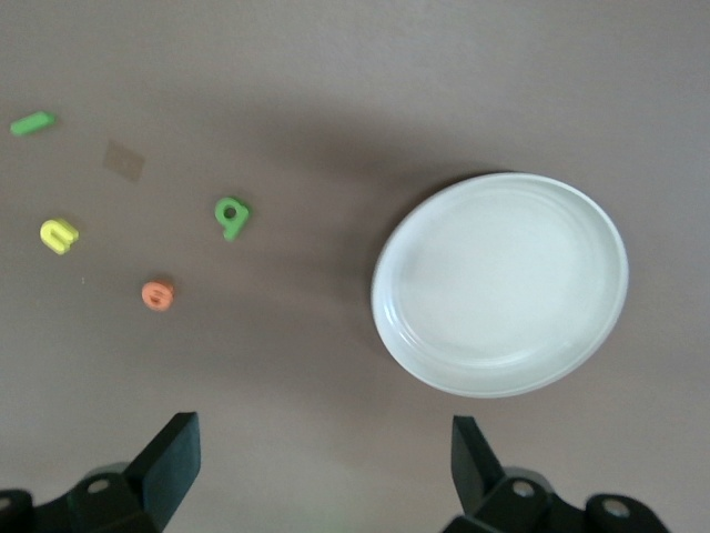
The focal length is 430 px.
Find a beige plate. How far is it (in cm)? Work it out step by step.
Pixel: (501, 284)
Opposite edges: (384, 342), (614, 227)
Span in pixels = sqrt((614 - 384)**2 + (342 - 227)**2) = 257 px
Physical span ~ 19.7 cm
Distance from the camera = focal length * physical span / span in pixels = 430 * 19.7 / 257 = 33.0 cm
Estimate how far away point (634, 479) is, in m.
0.45
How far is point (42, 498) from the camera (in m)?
0.50
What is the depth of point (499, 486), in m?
0.11
